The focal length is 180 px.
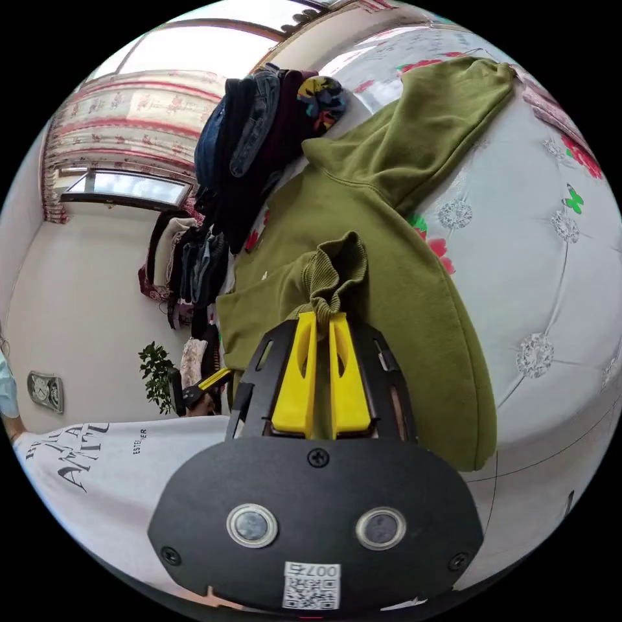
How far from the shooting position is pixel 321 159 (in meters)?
0.255

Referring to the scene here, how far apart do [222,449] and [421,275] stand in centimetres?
18.3

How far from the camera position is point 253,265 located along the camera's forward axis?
52.5 cm

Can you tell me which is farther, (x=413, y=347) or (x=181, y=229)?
(x=181, y=229)

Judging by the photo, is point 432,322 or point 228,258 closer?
point 432,322

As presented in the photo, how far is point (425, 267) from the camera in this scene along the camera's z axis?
0.144 meters

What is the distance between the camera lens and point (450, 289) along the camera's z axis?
0.128 metres

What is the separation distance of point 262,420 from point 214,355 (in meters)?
0.871

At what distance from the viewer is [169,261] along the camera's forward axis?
777mm

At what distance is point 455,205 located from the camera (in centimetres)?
13.7

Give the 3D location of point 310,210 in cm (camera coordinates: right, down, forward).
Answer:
(0.3, -19.1, 29.4)

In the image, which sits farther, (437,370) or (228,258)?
(228,258)

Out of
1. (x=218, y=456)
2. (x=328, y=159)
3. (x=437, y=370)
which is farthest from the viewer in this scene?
(x=328, y=159)

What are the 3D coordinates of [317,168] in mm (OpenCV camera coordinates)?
(16, -298, 293)

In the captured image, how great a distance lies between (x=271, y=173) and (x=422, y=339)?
66.6cm

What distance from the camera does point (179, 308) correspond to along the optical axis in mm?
1345

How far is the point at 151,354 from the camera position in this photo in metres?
0.954

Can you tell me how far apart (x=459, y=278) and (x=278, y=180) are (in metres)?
0.643

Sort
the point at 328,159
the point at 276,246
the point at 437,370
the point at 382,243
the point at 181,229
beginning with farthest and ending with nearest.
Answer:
the point at 181,229 → the point at 276,246 → the point at 328,159 → the point at 382,243 → the point at 437,370

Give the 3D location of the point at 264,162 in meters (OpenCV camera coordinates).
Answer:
(-0.142, -0.497, 0.449)

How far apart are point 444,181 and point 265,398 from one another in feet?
0.891

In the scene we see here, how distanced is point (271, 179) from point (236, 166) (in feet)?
0.451

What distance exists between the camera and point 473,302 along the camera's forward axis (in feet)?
0.415
